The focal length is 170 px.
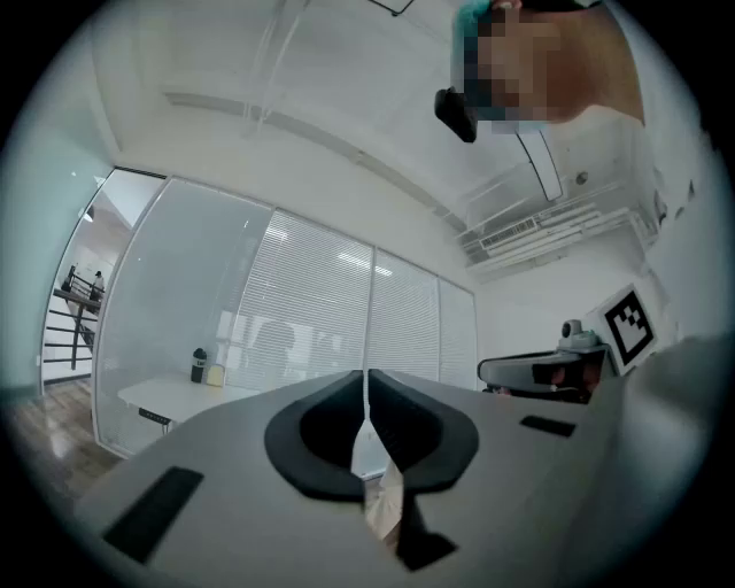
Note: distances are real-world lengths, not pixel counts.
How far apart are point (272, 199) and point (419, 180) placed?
1.91 m

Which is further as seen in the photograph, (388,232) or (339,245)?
(388,232)

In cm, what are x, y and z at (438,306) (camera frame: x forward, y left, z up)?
(223.0, -96.3, -19.8)

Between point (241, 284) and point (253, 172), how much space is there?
1.14 metres

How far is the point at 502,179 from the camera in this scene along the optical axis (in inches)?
70.23

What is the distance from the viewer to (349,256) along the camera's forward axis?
1.71 meters

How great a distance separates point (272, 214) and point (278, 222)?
0.10 metres

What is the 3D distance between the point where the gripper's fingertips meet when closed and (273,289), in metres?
1.40

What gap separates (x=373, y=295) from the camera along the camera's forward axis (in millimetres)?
1729

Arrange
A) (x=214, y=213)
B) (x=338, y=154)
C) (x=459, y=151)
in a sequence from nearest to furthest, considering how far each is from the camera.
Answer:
(x=214, y=213) < (x=459, y=151) < (x=338, y=154)

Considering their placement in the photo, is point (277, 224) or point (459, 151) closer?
point (277, 224)

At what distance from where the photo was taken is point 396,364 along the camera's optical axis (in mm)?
1672

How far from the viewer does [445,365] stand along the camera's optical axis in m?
2.05

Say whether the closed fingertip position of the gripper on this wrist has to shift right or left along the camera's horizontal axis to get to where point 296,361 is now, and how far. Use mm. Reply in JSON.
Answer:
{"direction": "left", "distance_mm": 555}

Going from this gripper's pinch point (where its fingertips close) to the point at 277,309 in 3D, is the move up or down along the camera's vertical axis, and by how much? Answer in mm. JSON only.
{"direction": "down", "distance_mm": 89}

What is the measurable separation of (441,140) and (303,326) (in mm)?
2499

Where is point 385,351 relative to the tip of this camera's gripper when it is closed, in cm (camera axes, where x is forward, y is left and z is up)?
(153.0, -17.4, -54.3)

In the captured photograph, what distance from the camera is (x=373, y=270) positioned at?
1810 mm

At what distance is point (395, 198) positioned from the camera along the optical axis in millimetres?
2329

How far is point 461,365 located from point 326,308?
2091mm

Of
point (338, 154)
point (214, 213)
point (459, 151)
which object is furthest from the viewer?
point (338, 154)

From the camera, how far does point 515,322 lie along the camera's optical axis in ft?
7.55

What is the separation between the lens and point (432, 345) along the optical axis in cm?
200.1

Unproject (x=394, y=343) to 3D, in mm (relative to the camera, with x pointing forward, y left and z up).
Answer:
(1716, -284, -539)

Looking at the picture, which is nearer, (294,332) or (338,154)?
(294,332)

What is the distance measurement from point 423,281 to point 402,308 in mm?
541

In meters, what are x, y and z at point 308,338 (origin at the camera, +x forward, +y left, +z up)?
(1.335, 0.472, -0.380)
